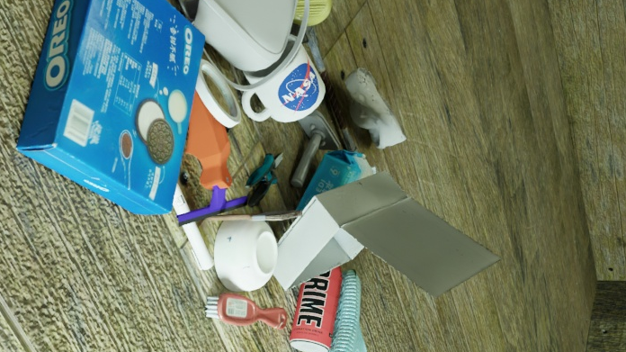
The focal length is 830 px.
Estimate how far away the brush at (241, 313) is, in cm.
112.8
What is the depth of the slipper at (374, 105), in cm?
144.8
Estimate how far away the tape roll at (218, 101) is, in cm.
103.4
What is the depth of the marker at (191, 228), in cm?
103.3
